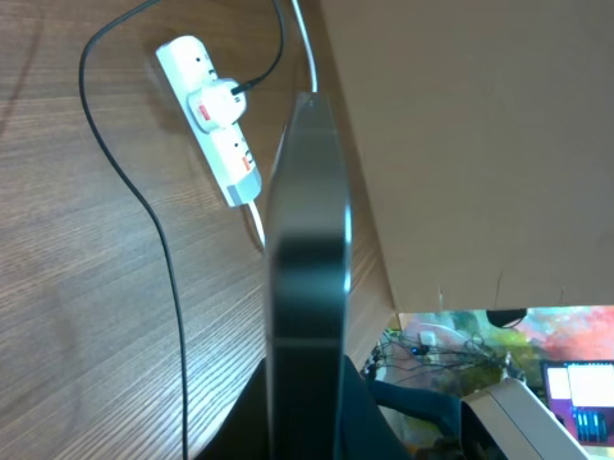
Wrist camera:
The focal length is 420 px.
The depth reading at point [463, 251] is 0.848 m.
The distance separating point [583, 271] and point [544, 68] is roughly 0.373 m.
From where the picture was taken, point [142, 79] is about 0.443 m away.
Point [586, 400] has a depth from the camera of 2.092 m.
